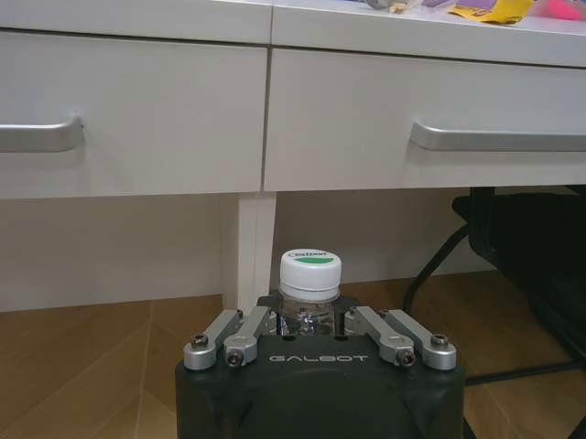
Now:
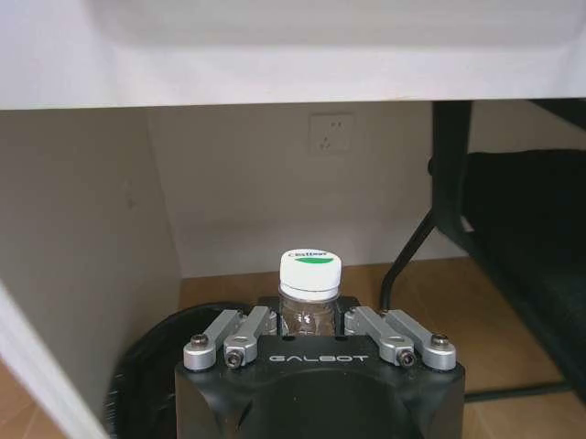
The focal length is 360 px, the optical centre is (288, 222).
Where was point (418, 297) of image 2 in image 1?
[431, 305]
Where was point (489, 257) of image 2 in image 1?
[510, 268]
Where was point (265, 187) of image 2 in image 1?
[316, 217]
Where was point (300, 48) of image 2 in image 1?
[473, 164]
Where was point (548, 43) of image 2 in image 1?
[573, 160]
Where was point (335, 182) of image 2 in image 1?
[370, 212]
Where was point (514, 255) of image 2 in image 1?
[528, 266]
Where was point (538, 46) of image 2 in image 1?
[569, 162]
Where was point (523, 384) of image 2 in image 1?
[518, 369]
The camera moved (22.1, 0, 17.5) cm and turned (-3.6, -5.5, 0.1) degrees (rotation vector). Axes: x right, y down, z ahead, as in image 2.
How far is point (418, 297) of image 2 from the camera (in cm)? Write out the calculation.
In image 1: (431, 305)
Lens distortion: small
Corrected for the turn = (431, 305) rotated by (3.6, 5.5, -0.1) degrees = (471, 284)
Shift in x = 471 − 418 = 53 px
Pixels from centre = 471 − 288 = 183 px
Depth = (focal length × move right − pixels from centre × move ahead) / shift = (360 × 22.1 − 183 × 17.5) / 53 = (7956 − 3202.5) / 53 = 4753.5 / 53 = 89.7 cm
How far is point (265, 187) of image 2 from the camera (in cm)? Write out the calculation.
In image 1: (316, 217)
Lens distortion: small
Corrected for the turn = (316, 217) rotated by (3.6, 5.5, -0.1) degrees = (351, 194)
Shift in x = 351 − 265 = 86 px
Pixels from centre = 351 − 288 = 63 px
Depth = (focal length × move right − pixels from centre × move ahead) / shift = (360 × 22.1 − 63 × 17.5) / 86 = (7956 − 1102.5) / 86 = 6853.5 / 86 = 79.7 cm
